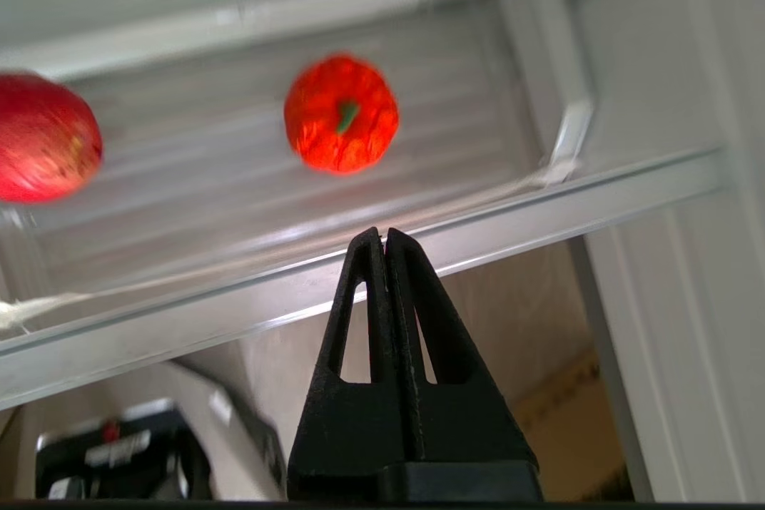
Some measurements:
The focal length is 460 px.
i wonder if the pumpkin at pixel (340, 102) is wider than 0.1 meters
True or false? -> False.
depth of the pumpkin at pixel (340, 102)
I need it in m. -> About 0.287 meters.
